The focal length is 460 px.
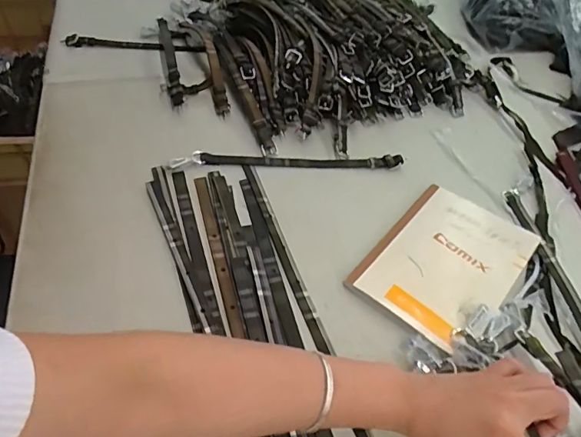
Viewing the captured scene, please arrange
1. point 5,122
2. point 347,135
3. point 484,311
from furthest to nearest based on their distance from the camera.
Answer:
point 5,122
point 347,135
point 484,311

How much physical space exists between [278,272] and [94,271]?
22.3 centimetres

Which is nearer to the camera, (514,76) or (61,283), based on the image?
(61,283)

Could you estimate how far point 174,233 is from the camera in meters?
0.540

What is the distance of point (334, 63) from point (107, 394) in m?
0.580

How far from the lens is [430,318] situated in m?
0.502

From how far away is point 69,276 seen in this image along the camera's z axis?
21.28 inches

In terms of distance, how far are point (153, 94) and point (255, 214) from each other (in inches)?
12.01

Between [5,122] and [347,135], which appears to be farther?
[5,122]

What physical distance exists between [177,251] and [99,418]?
0.900ft

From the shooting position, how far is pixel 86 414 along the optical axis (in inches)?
10.04

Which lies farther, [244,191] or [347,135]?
[347,135]

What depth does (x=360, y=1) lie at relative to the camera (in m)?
0.824

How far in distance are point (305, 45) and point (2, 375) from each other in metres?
0.636

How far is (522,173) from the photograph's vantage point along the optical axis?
25.59 inches

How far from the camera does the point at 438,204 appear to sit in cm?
60.2

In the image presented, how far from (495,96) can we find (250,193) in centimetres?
45.4

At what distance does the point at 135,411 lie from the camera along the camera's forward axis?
0.273 m

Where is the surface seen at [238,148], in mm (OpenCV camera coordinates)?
(-72, -97, 636)

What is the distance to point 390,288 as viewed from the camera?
51.5 cm

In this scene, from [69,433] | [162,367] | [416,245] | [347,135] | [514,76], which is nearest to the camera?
[69,433]

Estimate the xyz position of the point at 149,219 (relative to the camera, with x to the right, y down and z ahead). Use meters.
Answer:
(-0.181, 0.001, 0.590)

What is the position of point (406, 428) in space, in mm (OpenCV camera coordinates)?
(90, 164, 359)
